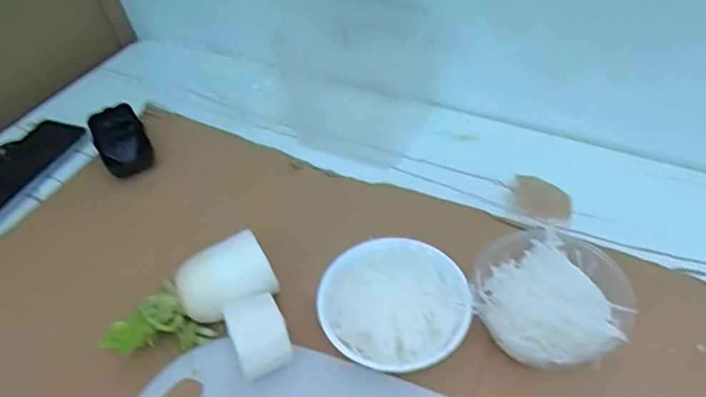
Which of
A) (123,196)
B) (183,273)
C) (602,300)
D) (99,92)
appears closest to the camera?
(602,300)

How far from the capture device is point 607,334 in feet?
1.209

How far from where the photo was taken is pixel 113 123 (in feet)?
2.028

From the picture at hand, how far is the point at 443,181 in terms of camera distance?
0.581 m

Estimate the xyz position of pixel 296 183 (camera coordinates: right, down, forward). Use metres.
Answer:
(-0.061, -0.017, 0.588)

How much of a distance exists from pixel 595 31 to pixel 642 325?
322 mm

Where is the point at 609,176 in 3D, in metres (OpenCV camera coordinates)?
(0.278, -0.024, 0.594)

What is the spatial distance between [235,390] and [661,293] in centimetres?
35.1

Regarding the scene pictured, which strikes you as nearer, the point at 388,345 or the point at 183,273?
the point at 388,345

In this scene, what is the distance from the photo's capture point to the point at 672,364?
41.0 cm

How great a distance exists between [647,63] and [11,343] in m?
0.668

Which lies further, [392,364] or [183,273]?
[183,273]

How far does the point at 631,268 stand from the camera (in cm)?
47.1

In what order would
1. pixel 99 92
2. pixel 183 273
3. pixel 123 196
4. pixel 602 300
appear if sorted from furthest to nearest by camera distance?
pixel 99 92
pixel 123 196
pixel 183 273
pixel 602 300

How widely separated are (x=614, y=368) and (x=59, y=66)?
80.6cm

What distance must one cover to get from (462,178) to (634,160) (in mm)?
187

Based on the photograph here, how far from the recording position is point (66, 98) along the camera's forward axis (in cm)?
72.6

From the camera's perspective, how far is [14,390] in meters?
0.450

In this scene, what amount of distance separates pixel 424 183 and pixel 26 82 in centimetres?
57.6

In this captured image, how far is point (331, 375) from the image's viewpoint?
40.9 centimetres

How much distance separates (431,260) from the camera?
43.6 cm

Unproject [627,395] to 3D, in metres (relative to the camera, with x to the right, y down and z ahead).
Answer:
(0.199, 0.143, 0.396)

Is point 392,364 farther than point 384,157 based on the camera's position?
No
